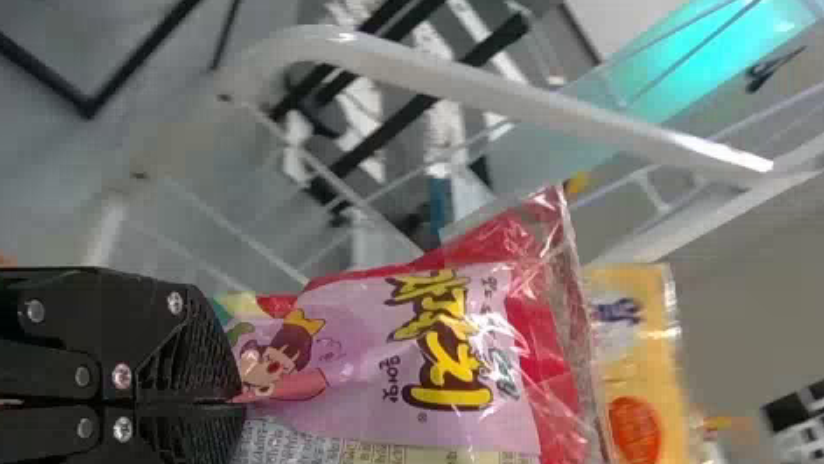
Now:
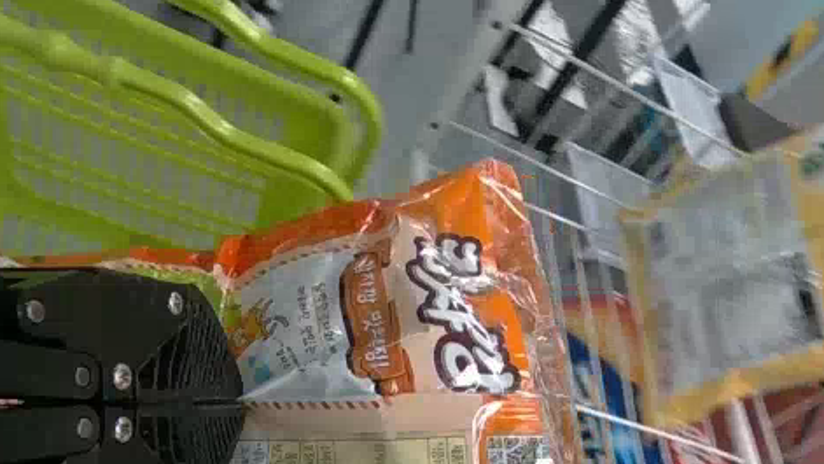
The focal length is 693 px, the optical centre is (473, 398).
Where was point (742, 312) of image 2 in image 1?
hidden
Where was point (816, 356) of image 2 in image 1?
out of view
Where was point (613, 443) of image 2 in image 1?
out of view
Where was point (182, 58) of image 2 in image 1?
out of view
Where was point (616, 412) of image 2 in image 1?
out of view
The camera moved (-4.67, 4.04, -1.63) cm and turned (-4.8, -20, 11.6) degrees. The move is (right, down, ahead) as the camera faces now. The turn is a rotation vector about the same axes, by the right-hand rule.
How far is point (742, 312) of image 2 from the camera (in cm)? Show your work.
Match in image 1: hidden, so can't triangulate
Depth ≈ 41.4 cm
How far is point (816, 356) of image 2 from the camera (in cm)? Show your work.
Match in image 1: out of view, so can't triangulate
Depth ≈ 39.2 cm
